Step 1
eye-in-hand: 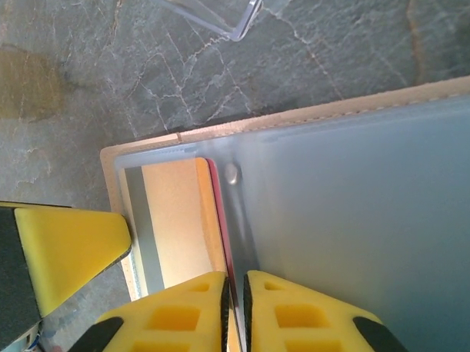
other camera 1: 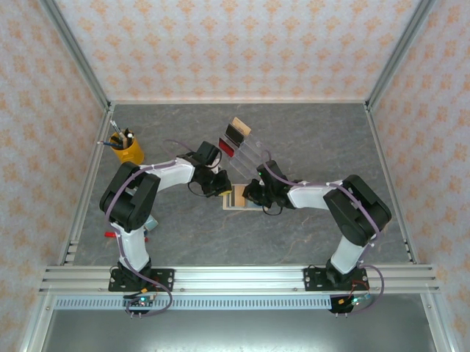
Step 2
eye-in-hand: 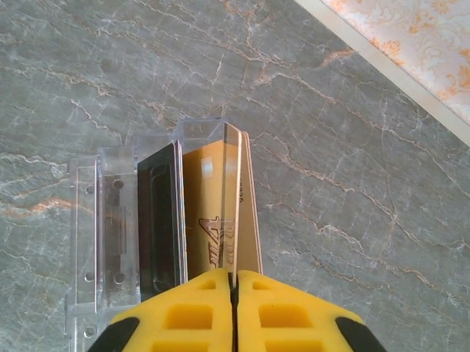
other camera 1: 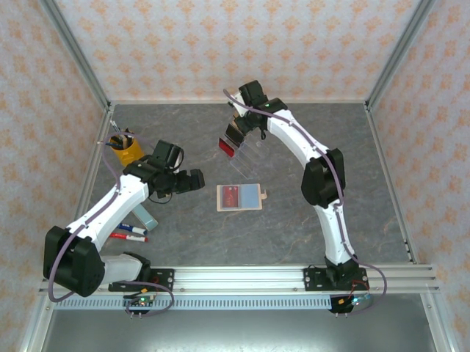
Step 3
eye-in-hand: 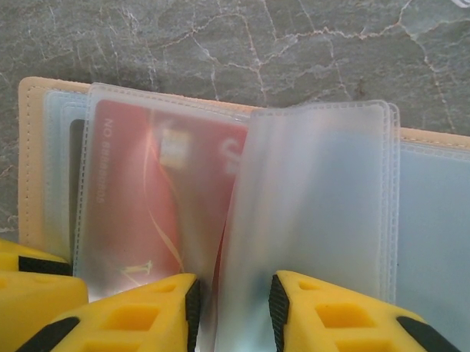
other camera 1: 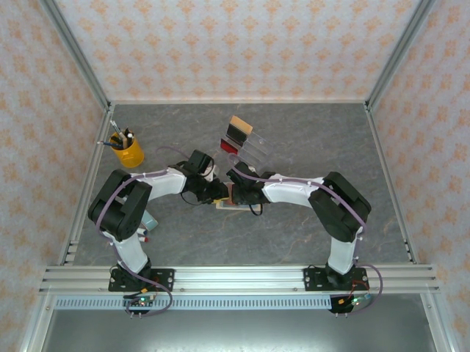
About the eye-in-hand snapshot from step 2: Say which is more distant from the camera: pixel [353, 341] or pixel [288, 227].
pixel [288, 227]

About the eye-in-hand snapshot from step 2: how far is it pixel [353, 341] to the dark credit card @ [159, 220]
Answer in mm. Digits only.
113

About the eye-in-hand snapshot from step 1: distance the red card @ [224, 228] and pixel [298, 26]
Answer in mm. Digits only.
58

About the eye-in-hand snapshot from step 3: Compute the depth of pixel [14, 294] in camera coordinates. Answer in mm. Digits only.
68

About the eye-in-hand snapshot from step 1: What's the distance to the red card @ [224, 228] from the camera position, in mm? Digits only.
91

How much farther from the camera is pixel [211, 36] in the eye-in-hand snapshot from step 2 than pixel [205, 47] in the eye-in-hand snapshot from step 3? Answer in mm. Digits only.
166

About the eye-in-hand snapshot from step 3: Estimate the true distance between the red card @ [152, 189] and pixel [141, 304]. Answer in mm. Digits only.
34

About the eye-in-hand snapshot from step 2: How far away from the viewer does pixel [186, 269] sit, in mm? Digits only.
131

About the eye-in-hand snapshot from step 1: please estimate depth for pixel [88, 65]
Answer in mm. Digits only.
140

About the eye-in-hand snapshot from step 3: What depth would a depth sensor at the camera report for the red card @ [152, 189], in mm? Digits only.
93

